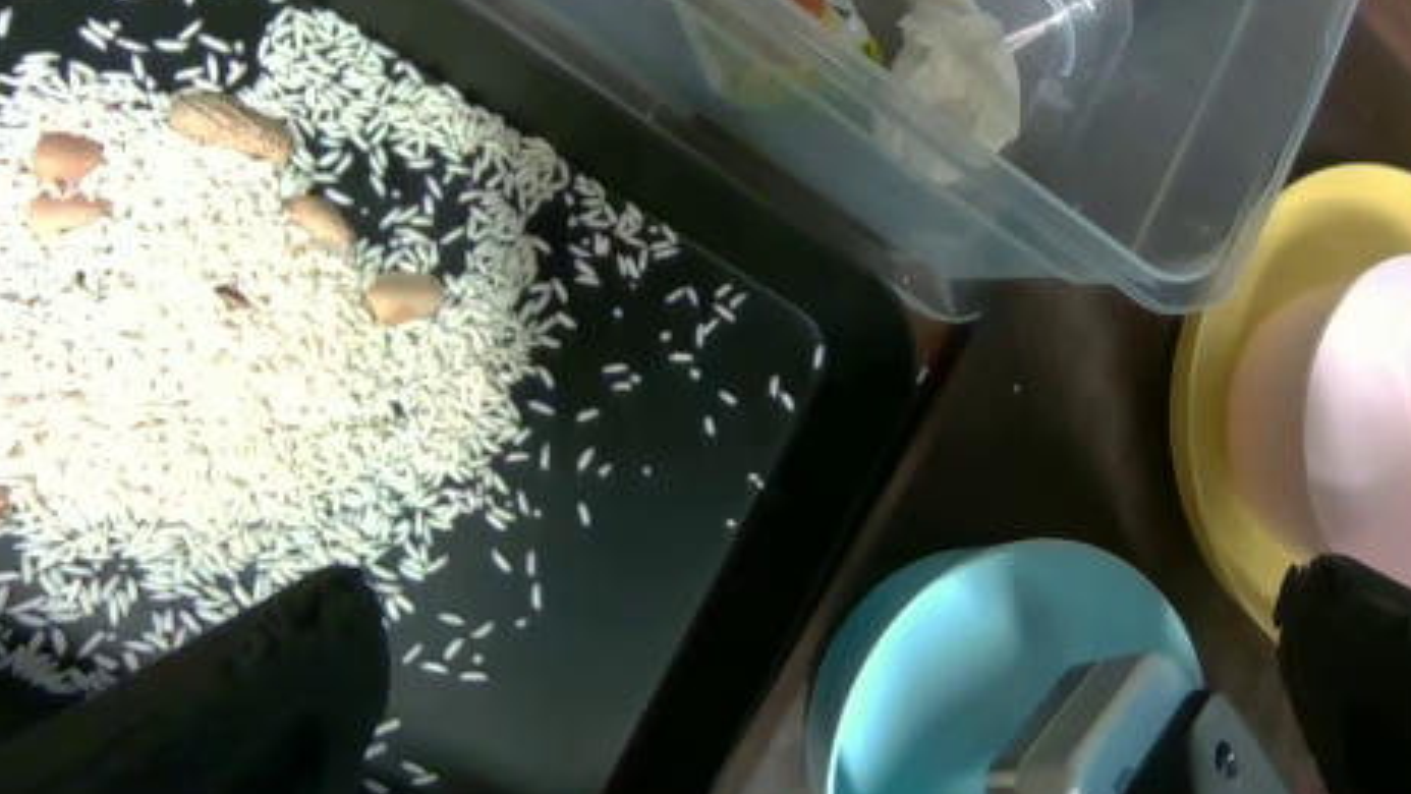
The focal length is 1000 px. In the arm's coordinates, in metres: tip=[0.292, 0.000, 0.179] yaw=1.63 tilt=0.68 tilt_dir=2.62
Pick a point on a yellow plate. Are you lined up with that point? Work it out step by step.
Yellow plate: at (1363, 215)
Going straight down, the gripper lands at: (536, 449)
Error right in the image ≈ 0.295 m
Error up in the image ≈ 0.082 m
Image right, in the arm's axes = (cos(yaw), sin(yaw)) = (cos(1.63), sin(1.63)) = (-0.059, 0.998)
Image up, in the arm's axes = (-sin(yaw), cos(yaw)) = (-0.998, -0.059)
Move = error right * image right + error up * image up = 0.295 * (-0.059, 0.998) + 0.082 * (-0.998, -0.059) = (-0.099, 0.290) m
Target = tip + move = (0.292, 0.000) + (-0.099, 0.290) = (0.193, 0.290) m
Length of the move = sqrt((-0.099)^2 + 0.290^2) = 0.306 m
Lined up (within 0.02 m)? 0.306 >= 0.02, so no
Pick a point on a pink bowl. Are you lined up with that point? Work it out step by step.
Pink bowl: at (1385, 398)
Going straight down, the gripper lands at: (536, 449)
Error right in the image ≈ 0.262 m
Error up in the image ≈ 0.015 m
Image right, in the arm's axes = (cos(yaw), sin(yaw)) = (cos(1.63), sin(1.63)) = (-0.059, 0.998)
Image up, in the arm's axes = (-sin(yaw), cos(yaw)) = (-0.998, -0.059)
Move = error right * image right + error up * image up = 0.262 * (-0.059, 0.998) + 0.015 * (-0.998, -0.059) = (-0.030, 0.261) m
Target = tip + move = (0.292, 0.000) + (-0.030, 0.261) = (0.262, 0.261) m
Length of the move = sqrt((-0.030)^2 + 0.261^2) = 0.263 m
Lined up (within 0.02 m)? 0.263 >= 0.02, so no
